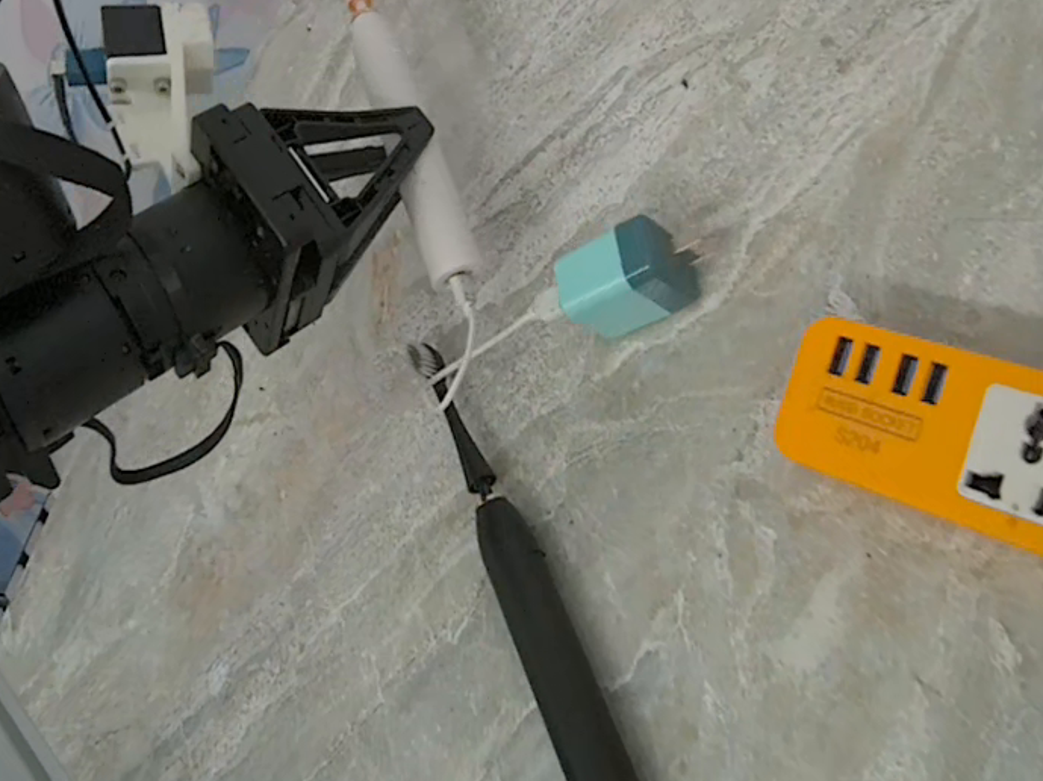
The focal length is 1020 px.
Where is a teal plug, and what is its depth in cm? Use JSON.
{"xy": [624, 279], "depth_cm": 39.4}
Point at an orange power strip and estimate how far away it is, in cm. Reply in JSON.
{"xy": [907, 418], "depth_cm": 32.3}
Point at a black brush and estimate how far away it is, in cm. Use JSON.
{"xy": [553, 657], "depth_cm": 38.4}
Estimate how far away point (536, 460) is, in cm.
44.0
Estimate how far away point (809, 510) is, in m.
0.364
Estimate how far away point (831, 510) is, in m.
0.359
